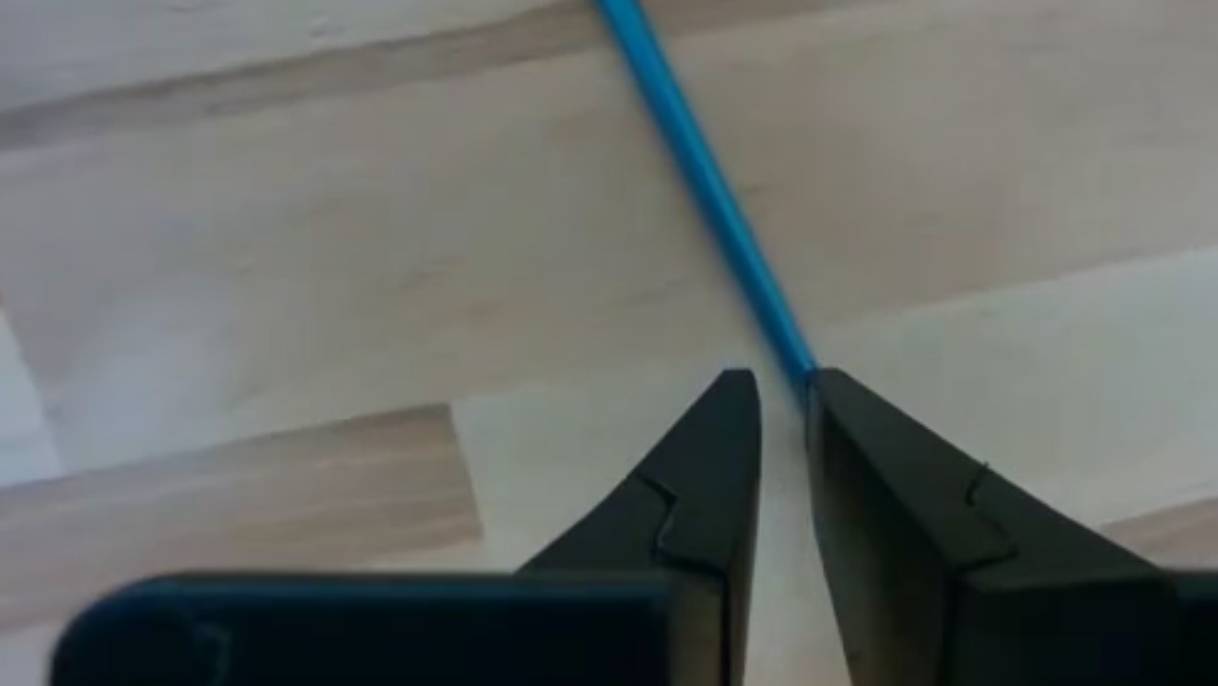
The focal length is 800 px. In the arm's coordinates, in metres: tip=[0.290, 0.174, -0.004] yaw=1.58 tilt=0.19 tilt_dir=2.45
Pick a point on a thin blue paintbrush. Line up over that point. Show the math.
Thin blue paintbrush: pixel (659, 82)
Going straight down, the gripper lands at: (773, 375)
Error right in the picture ≈ -0.017 m
Error up in the picture ≈ 0.042 m
Picture right, in the arm's axes = (cos(yaw), sin(yaw)) = (cos(1.58), sin(1.58)) = (-0.009, 1.000)
Picture up, in the arm's axes = (-sin(yaw), cos(yaw)) = (-1.000, -0.009)
Move = error right × picture right + error up × picture up = -0.017 × (-0.009, 1.000) + 0.042 × (-1.000, -0.009) = (-0.042, -0.017) m
Target = tip + move = (0.290, 0.174) + (-0.042, -0.017) = (0.248, 0.157) m
Length of the move = √((-0.042)² + (-0.017)²) = 0.045 m
Lined up to begin with (within 0.02 m)? 0.045 ≥ 0.02, so no
